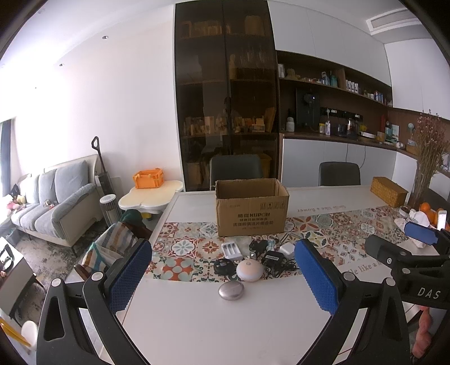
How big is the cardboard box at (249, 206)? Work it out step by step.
Actual size ≈ 22.4 cm
Edge pixels: (216, 208), (287, 205)
Apparent size = √((287 - 216)² + (208 - 205)²) = 71 px
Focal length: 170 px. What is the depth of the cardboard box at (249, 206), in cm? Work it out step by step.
Depth = focal length · actual size / apparent size = 170 · 22.4 / 71 = 53.6 cm
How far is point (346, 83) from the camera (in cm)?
114.8
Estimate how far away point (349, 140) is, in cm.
122.6
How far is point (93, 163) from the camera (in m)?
1.652
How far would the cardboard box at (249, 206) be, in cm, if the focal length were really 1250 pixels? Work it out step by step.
Depth = focal length · actual size / apparent size = 1250 · 22.4 / 71 = 394.4 cm
